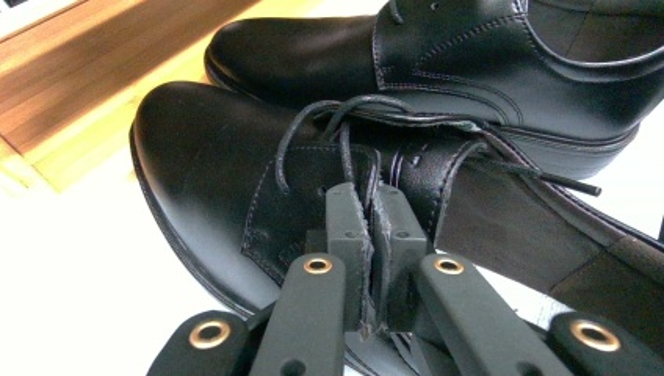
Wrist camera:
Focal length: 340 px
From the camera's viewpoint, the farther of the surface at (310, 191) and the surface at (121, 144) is the surface at (121, 144).
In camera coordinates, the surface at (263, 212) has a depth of 0.140m.
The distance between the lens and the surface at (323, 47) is 0.199m.
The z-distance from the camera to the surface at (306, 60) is 0.203m.
